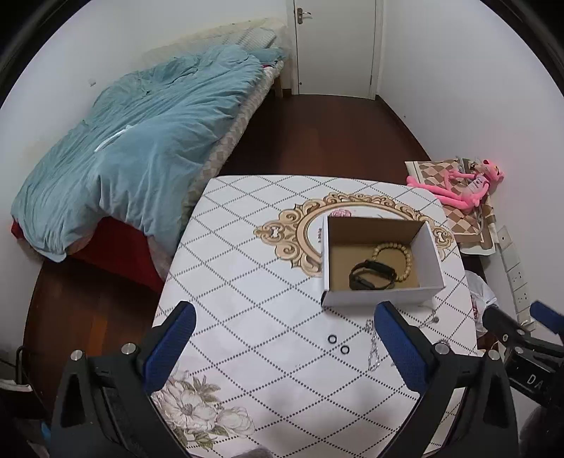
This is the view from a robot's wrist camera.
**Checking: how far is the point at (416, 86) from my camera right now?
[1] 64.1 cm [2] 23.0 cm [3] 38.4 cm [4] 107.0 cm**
4

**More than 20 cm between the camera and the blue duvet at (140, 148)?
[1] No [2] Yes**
2

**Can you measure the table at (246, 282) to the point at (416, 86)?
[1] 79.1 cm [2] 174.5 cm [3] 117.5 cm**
2

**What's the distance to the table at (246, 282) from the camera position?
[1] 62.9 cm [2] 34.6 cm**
2

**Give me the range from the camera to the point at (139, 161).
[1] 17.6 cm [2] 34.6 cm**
2

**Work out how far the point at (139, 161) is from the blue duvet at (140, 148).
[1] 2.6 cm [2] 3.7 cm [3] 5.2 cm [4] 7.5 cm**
2

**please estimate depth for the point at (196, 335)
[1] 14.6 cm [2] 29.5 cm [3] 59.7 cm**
2

